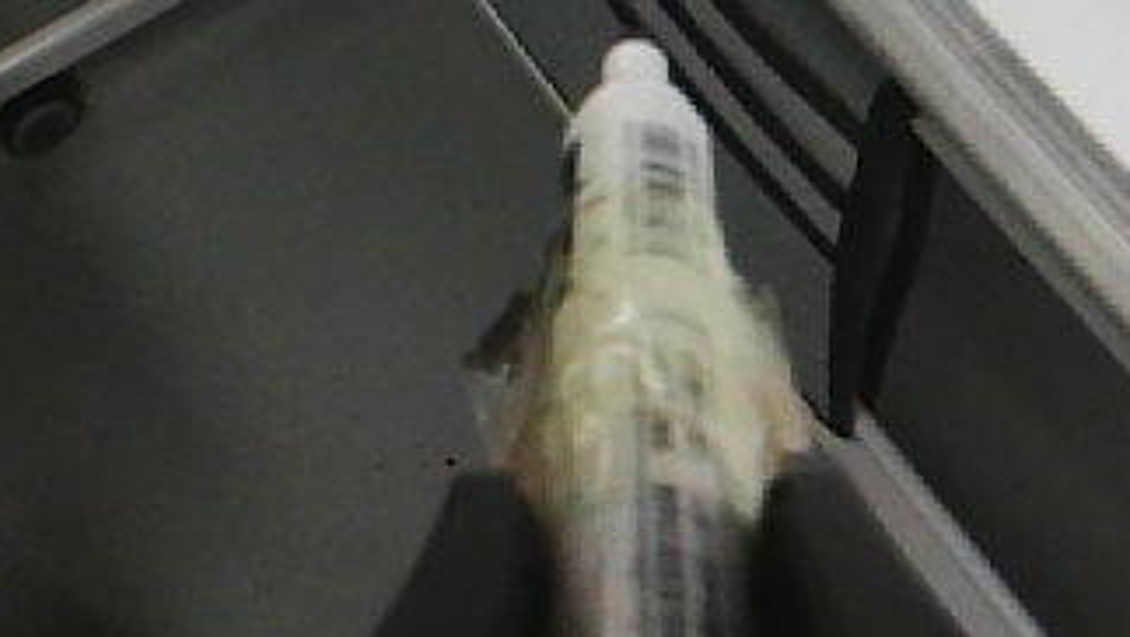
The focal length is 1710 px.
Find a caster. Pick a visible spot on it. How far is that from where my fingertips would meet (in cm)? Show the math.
Where the fingertips would meet: pixel (664, 597), depth ≈ 11.7 cm
Caster: pixel (47, 113), depth ≈ 122.0 cm
Ahead = object depth - fingertip depth = 122.0 - 11.7 = 110.3 cm
Right of the fingertips ≈ -43.1 cm
Down from the fingertips ≈ -4.4 cm
Straight-line distance = √(ahead² + right² + down²) = √(110.3² + (-43.1)² + (-4.4)²) = 118.5 cm
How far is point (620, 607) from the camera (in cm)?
10.4
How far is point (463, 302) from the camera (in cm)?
115.5
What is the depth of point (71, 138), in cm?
122.6
